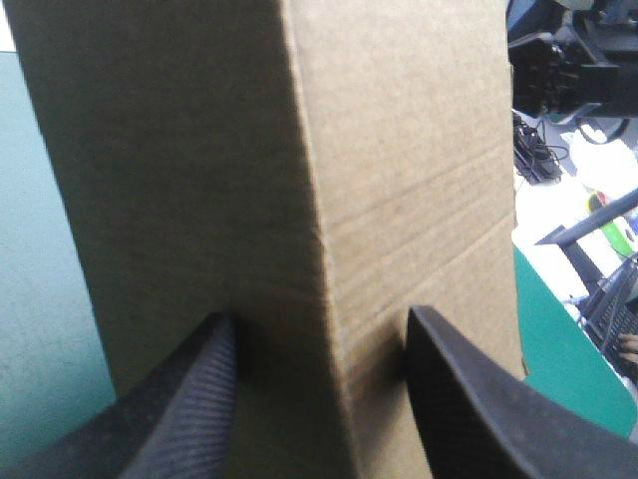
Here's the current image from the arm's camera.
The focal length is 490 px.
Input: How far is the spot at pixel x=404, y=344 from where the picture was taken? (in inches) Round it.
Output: 5 inches
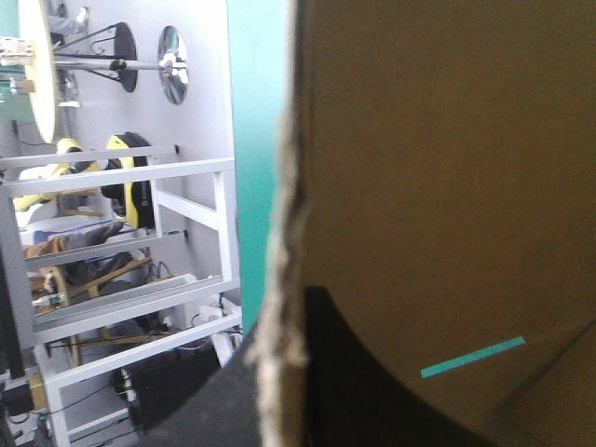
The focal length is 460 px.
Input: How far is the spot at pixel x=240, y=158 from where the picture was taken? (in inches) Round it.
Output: 21 inches
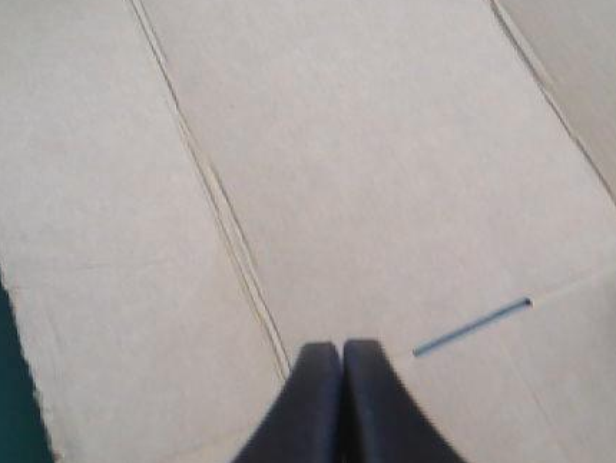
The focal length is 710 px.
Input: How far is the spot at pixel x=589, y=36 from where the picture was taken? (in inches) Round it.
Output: 15 inches
